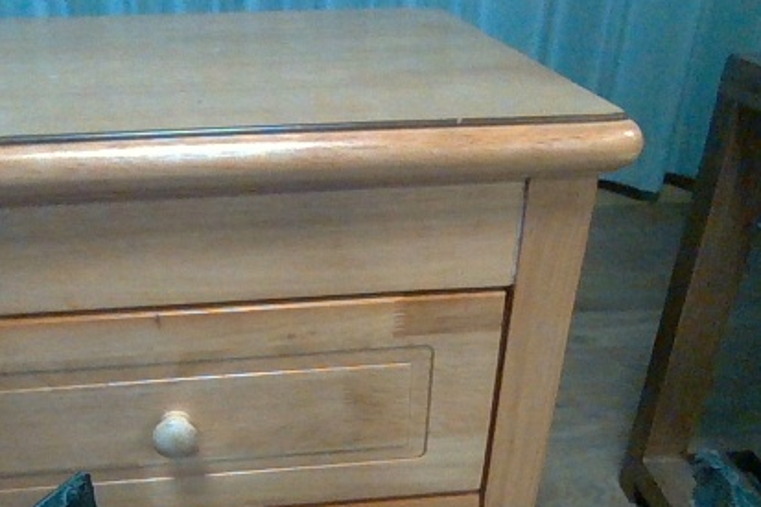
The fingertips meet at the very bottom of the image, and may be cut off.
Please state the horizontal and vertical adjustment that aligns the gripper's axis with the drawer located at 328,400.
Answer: left 0.006 meters, down 0.180 meters
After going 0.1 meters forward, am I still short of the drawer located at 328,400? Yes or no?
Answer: yes
